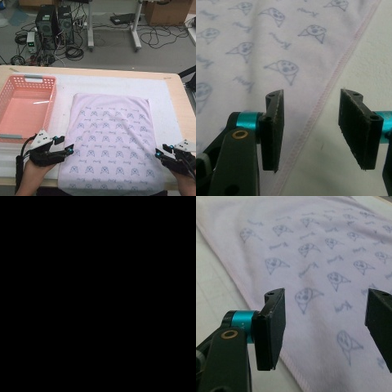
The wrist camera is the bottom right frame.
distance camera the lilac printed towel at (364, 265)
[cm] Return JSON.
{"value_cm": 23.5}

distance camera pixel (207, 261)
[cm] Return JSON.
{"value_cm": 19.6}

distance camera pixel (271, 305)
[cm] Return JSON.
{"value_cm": 8.3}

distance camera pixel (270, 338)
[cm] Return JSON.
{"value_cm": 7.4}

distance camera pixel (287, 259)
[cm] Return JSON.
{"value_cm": 21.7}

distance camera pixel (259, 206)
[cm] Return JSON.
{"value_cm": 31.0}

